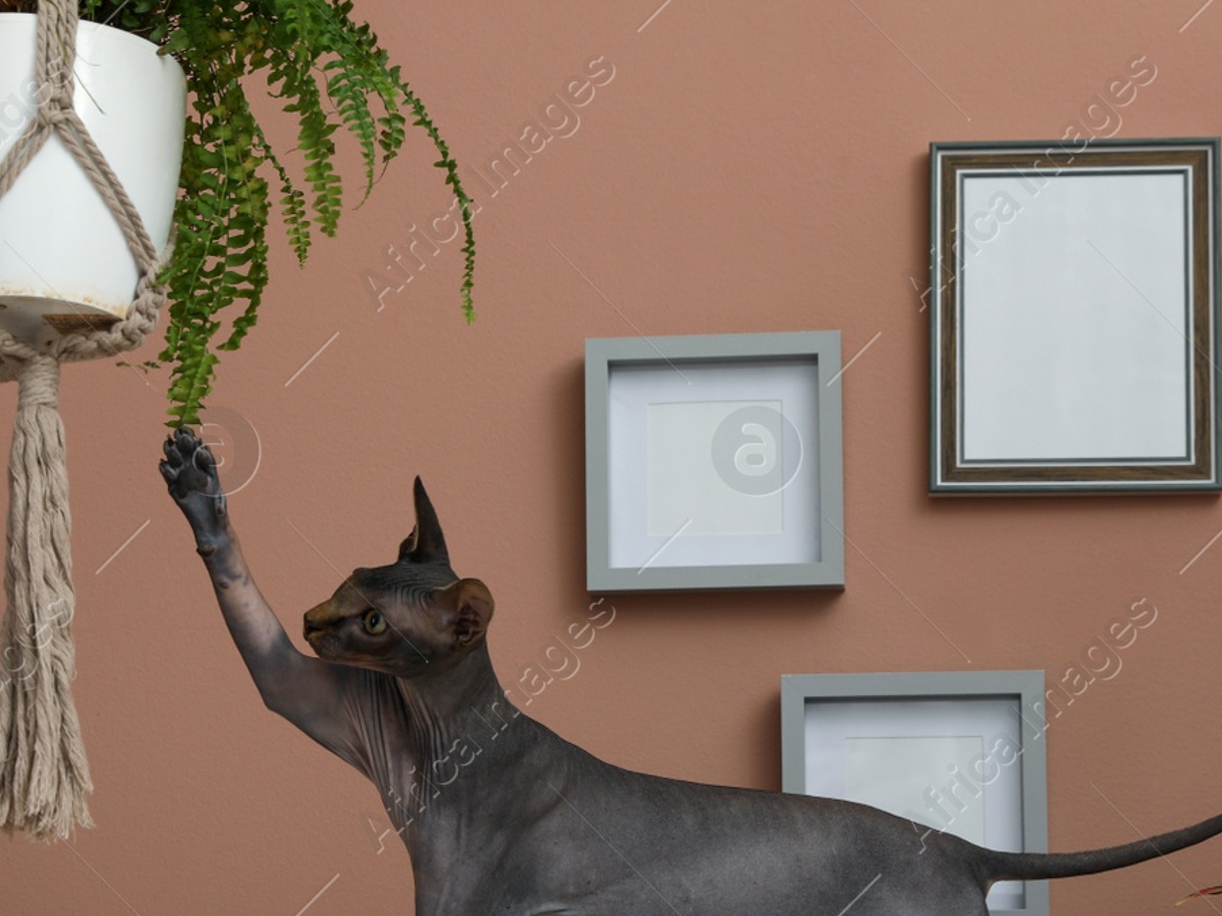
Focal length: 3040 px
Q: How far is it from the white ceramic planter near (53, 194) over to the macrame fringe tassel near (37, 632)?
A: 0.25 m.
